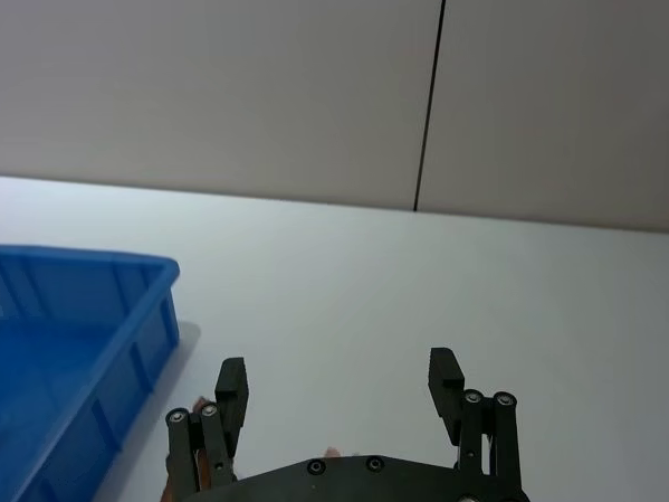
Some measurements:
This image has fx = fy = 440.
Query: Can you tell me whether the spot at pixel 135,212 or the spot at pixel 474,313 is closer to the camera? Answer in JSON.
Result: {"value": "spot at pixel 474,313"}
Query: At what distance from the camera does the box at pixel 58,353 appear? [mm] Answer in JSON.
Result: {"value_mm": 337}
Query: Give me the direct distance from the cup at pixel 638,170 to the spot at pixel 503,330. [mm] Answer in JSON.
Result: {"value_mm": null}
